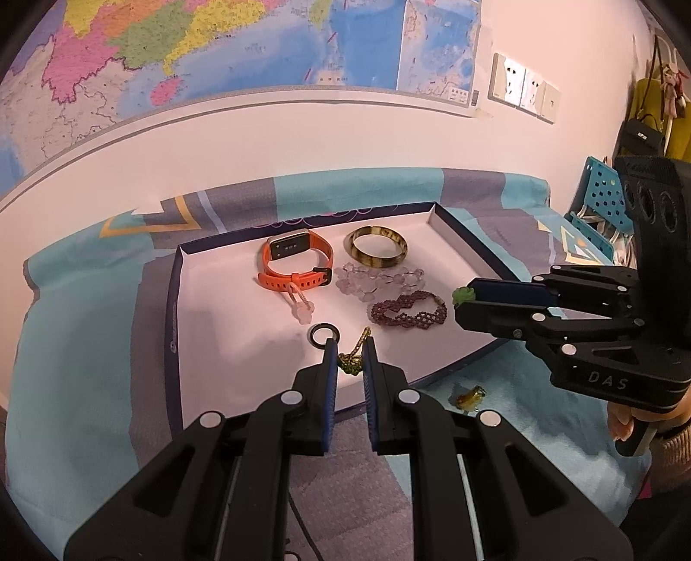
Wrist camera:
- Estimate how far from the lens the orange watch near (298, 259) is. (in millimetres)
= 255
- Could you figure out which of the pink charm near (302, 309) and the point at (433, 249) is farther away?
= point at (433, 249)
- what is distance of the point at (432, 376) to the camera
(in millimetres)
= 153
